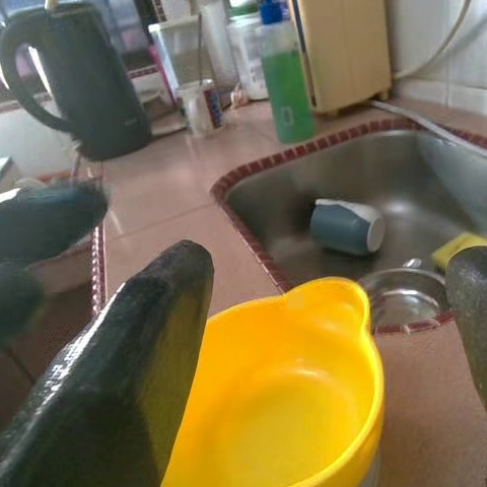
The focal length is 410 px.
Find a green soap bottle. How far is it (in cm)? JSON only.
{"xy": [278, 38], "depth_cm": 58.3}
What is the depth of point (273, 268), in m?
0.377
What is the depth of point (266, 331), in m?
0.236
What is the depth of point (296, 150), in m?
0.640
